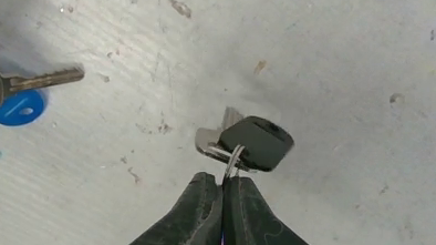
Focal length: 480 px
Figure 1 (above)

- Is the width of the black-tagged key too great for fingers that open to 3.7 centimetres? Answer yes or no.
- No.
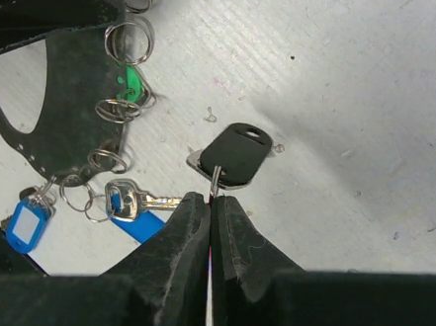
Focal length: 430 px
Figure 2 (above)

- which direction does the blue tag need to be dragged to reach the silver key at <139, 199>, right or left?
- Right.
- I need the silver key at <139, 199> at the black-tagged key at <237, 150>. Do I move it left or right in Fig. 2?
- Right.
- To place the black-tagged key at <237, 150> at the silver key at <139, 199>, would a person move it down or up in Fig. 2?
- Down.
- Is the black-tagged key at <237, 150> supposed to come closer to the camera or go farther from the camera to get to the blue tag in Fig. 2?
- Farther.
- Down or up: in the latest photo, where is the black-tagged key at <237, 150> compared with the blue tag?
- Up.
